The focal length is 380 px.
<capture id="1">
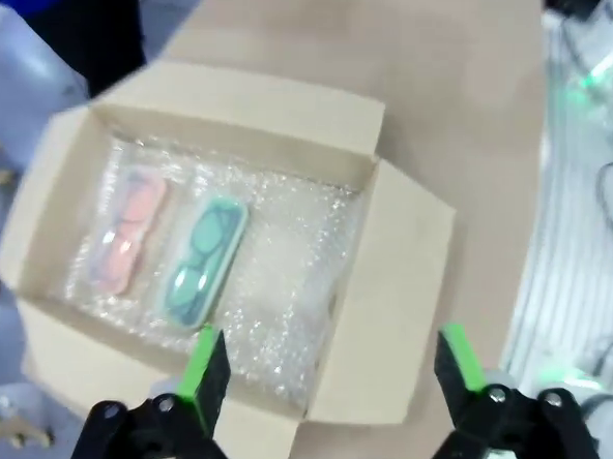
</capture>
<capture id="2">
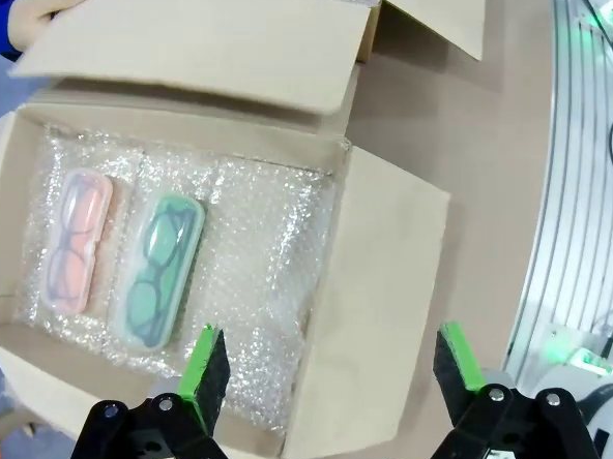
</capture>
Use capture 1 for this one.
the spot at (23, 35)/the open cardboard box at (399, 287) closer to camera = the open cardboard box at (399, 287)
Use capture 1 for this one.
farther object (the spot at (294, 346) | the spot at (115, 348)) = the spot at (294, 346)
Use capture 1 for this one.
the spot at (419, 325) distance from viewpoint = 36 centimeters
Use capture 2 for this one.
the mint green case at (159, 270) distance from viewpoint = 35 centimeters
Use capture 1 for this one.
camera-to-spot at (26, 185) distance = 38 centimeters
